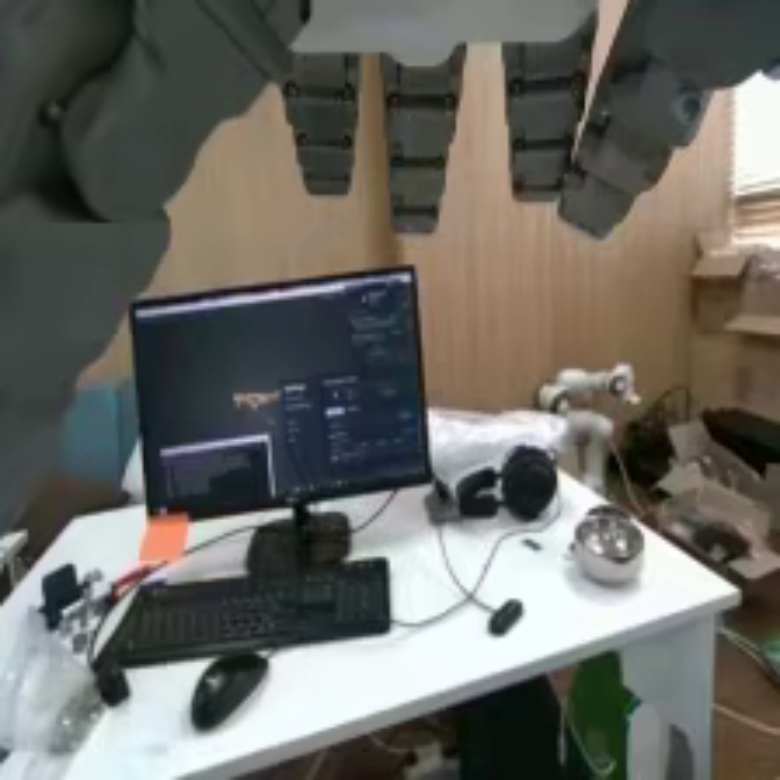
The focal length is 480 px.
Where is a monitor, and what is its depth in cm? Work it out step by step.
Location: (287, 395)
Endpoints: (140, 412), (424, 378)
Size in the image = sqrt((424 - 140)^2 + (412 - 378)^2) = 286 px
Actual size: about 53.5 cm
Distance from the camera = focal length * actual size / size in the image = 480 * 53.5 / 286 = 89.8 cm
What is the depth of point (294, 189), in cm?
245.2
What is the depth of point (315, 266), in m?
2.535
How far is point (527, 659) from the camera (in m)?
0.644
